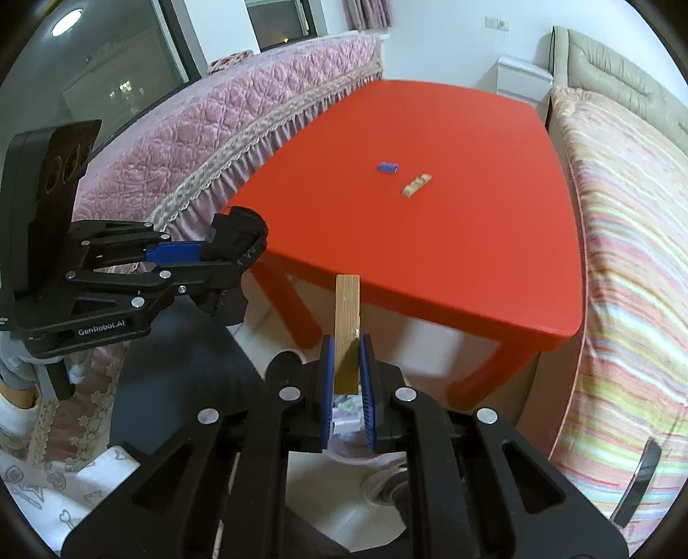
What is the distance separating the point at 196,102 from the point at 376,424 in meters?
0.514

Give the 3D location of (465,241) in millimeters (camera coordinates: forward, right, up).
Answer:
(277, 138, 44)

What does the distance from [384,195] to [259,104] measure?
0.341m

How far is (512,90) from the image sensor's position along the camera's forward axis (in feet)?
3.358

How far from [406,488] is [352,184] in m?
0.533

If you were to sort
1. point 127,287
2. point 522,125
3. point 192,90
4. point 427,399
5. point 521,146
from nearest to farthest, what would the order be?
1. point 427,399
2. point 127,287
3. point 521,146
4. point 522,125
5. point 192,90

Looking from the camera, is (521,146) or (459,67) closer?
(521,146)

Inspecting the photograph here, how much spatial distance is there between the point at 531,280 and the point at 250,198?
0.406 meters

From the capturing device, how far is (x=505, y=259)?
0.833 feet

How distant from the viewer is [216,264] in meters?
0.147

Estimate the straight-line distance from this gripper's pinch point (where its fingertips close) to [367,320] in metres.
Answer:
0.634

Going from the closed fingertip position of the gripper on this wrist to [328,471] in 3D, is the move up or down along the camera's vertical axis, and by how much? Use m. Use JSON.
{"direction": "down", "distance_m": 0.447}

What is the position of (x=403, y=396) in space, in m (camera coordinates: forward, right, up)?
(0.077, 0.019, -0.037)

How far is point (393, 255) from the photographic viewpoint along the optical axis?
28.2 centimetres

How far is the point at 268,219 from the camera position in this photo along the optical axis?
352 millimetres

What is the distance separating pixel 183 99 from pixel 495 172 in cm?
66.5

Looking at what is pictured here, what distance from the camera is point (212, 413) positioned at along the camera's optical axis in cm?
6.6

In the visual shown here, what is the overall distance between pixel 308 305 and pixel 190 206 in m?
0.488

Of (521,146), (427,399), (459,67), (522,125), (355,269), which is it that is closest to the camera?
(427,399)

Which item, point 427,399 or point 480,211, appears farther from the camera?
point 480,211

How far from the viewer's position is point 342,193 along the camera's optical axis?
0.356 meters

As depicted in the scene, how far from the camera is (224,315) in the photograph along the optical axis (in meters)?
0.163

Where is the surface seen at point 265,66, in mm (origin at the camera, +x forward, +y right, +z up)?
(399, -162, 440)

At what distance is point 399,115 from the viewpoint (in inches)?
19.19

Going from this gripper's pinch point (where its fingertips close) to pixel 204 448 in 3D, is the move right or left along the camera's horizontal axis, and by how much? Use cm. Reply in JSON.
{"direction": "left", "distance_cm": 3.8}

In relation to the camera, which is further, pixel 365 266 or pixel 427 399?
pixel 365 266

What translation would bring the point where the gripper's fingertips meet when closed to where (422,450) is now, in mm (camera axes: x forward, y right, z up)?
(-75, 19, -6)
